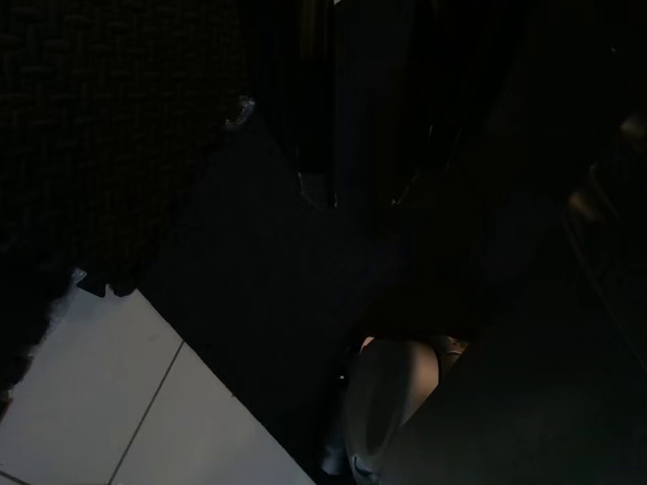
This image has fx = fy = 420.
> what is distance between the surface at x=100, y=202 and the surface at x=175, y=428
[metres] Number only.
0.288
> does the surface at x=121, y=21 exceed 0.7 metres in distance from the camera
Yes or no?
No.
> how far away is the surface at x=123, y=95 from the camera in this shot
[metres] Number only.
0.485
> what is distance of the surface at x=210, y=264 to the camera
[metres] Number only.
0.581
